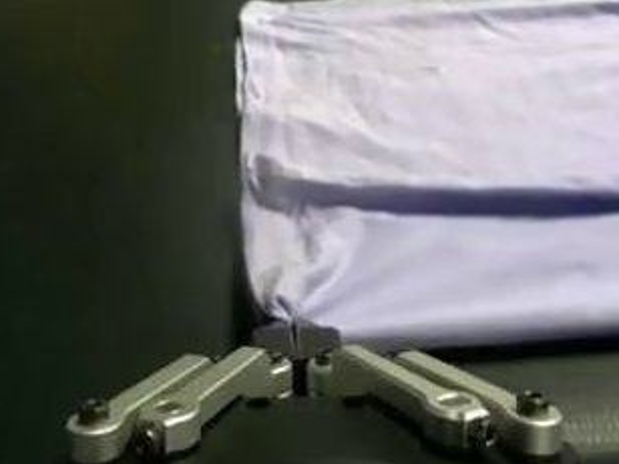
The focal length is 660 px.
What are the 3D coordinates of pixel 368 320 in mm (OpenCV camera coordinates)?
(23, 34, 267)

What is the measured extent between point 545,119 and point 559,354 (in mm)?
151

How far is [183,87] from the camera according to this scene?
392 millimetres

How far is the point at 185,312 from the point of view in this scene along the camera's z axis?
0.261 metres

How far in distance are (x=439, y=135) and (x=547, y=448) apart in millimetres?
201

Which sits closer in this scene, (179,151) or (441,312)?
(441,312)

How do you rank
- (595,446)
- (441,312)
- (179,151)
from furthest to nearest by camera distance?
1. (179,151)
2. (441,312)
3. (595,446)

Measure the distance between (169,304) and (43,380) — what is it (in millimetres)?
55

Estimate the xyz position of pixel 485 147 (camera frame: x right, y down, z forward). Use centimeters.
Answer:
(8.6, -4.2, 33.0)

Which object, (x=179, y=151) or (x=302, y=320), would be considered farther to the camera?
(x=179, y=151)

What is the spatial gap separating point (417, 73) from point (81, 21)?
0.250 meters

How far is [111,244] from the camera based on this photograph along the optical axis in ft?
0.952

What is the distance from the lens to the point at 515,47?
16.22 inches

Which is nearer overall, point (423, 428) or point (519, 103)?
point (423, 428)

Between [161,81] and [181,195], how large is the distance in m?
0.115

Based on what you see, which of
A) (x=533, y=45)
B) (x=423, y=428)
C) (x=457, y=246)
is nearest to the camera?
(x=423, y=428)

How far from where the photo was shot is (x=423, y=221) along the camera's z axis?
11.46 inches

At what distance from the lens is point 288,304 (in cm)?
26.0

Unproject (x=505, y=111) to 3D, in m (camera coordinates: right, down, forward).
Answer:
(0.104, -0.065, 0.355)

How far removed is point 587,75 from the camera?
1.257 ft

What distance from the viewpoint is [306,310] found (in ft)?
0.878

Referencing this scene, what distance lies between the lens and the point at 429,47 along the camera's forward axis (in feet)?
1.354

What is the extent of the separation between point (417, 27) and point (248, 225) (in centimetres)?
22.0
